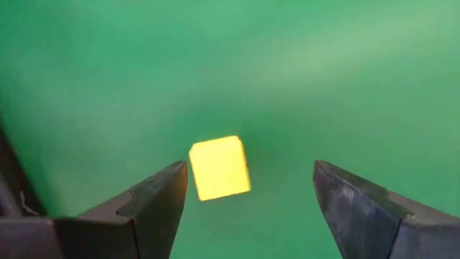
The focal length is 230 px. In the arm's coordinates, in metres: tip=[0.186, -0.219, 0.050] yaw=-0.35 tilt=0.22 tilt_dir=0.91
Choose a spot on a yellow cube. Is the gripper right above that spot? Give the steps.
Yellow cube: pixel (219, 167)
Going straight down, the gripper lands at: (245, 156)
Gap right in the image ≈ -0.015 m
Gap up in the image ≈ -0.006 m
Image right, in the arm's axes = (cos(yaw), sin(yaw)) = (cos(-0.35), sin(-0.35)) = (0.939, -0.343)
Image up, in the arm's axes = (-sin(yaw), cos(yaw)) = (0.343, 0.939)
Move = gap right × image right + gap up × image up = -0.015 × (0.939, -0.343) + (-0.006) × (0.343, 0.939) = (-0.016, 0.000) m
Goal = tip + move = (0.186, -0.219) + (-0.016, 0.000) = (0.170, -0.219) m
Distance to move = √((-0.016)² + 0.000²) = 0.016 m
Lined up (within 0.02 m)? 0.016 < 0.02, so yes
